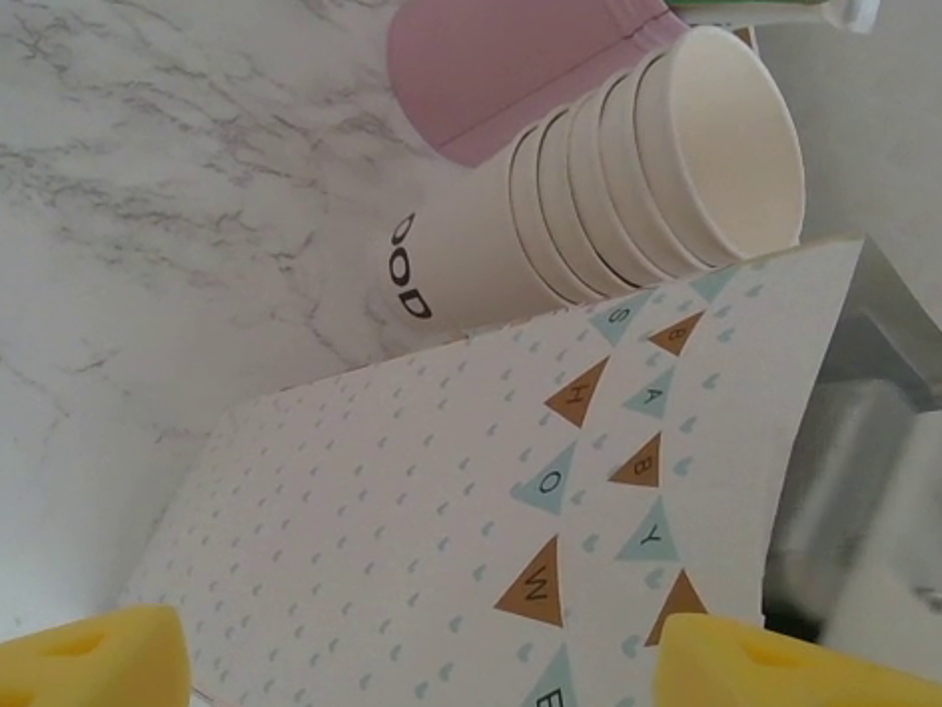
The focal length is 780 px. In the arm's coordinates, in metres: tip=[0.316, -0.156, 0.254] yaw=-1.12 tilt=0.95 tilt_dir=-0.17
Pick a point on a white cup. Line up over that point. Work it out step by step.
White cup: pixel (719, 142)
Where the gripper would land: (8, 596)
Gap right in the picture ≈ 0.171 m
Gap up in the picture ≈ 0.159 m
Picture right, in the arm's axes = (cos(yaw), sin(yaw)) = (cos(-1.12), sin(-1.12)) = (0.436, -0.900)
Picture up, in the arm's axes = (-sin(yaw), cos(yaw)) = (0.900, 0.436)
Move = gap right × picture right + gap up × picture up = 0.171 × (0.436, -0.900) + 0.159 × (0.900, 0.436) = (0.218, -0.085) m
New position = tip + move = (0.316, -0.156) + (0.218, -0.085) = (0.534, -0.241) m
Length of the move = √(0.218² + (-0.085)²) = 0.234 m
Lined up before the move (within 0.02 m)? 0.234 ≥ 0.02, so no
